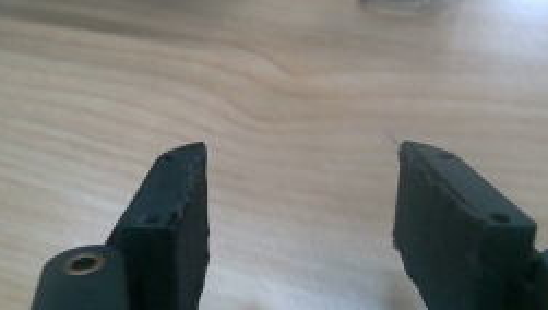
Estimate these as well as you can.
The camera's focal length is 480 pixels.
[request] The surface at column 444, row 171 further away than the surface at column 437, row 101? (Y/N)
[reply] N
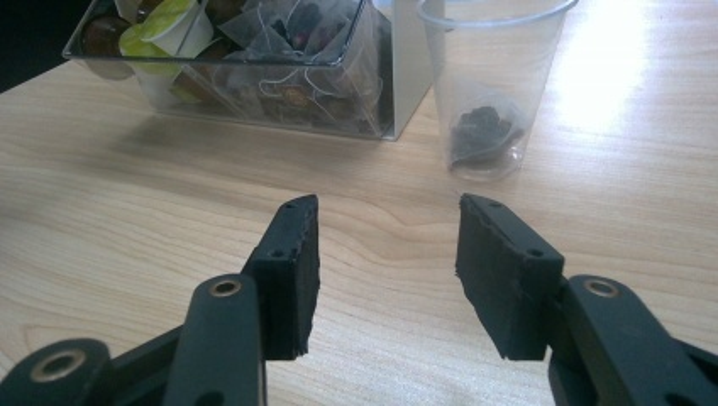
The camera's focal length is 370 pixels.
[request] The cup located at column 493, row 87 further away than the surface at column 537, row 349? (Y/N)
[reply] Y
